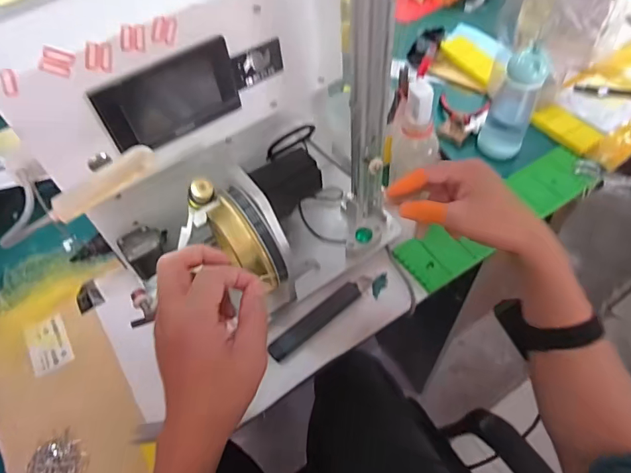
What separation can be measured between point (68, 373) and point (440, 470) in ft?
1.806

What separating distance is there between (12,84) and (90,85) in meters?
0.058

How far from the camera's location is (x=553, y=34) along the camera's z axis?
33.04 inches

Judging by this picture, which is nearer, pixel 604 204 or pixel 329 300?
pixel 329 300

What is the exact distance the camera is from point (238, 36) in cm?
44.6

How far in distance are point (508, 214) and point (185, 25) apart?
0.356m

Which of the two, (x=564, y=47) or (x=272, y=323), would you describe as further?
(x=564, y=47)

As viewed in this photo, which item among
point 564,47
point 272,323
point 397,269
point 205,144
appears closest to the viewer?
point 205,144

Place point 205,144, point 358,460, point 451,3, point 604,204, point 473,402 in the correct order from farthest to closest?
point 604,204 > point 473,402 > point 451,3 > point 358,460 > point 205,144

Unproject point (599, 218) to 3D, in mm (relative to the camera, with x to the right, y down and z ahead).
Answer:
(961, -62, 1512)

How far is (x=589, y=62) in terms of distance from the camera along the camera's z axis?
87.7 centimetres

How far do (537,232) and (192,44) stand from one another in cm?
37.9

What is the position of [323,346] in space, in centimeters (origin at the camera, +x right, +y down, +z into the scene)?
(1.0, 14.4, 58.8)

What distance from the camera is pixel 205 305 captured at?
1.125ft

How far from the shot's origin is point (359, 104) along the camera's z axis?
0.488 m

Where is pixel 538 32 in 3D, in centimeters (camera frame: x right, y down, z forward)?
(42.6, -38.9, 85.3)

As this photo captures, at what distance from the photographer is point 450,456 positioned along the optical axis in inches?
30.65

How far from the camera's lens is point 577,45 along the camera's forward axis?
2.758ft

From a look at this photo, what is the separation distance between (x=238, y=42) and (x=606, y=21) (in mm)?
727

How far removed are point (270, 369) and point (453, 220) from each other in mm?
290

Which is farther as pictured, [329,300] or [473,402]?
[473,402]

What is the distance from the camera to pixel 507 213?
44.2 centimetres

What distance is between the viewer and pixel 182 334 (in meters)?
0.326
